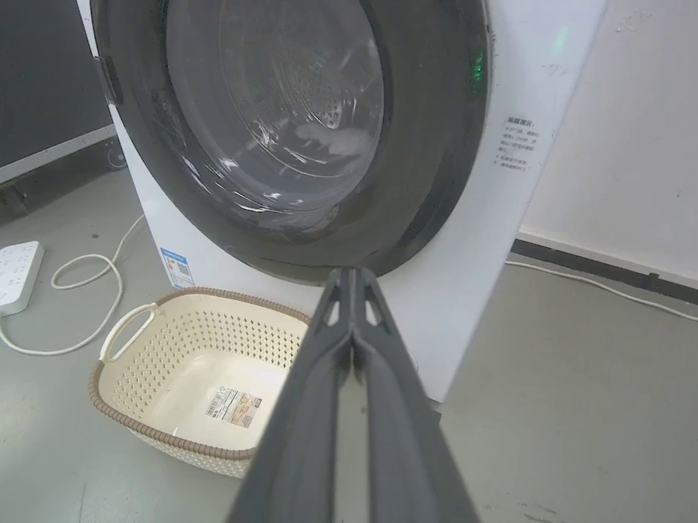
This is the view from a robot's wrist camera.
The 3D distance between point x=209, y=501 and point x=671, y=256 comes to 111.2 cm.
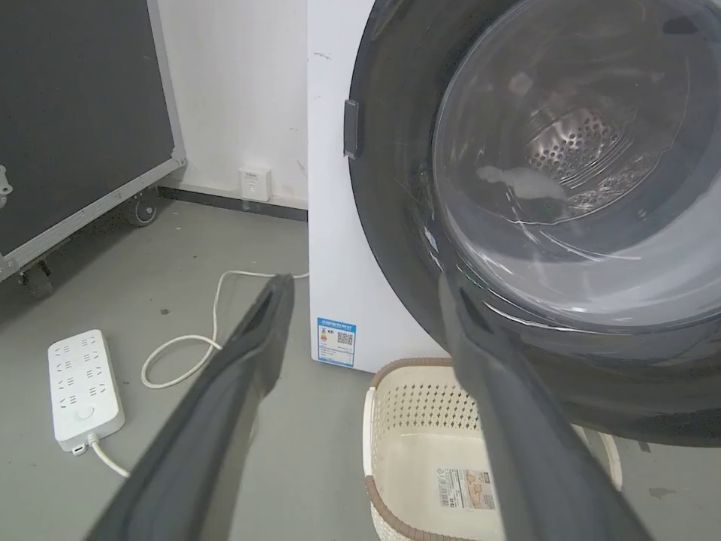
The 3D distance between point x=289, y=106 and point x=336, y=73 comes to 70.9 cm.
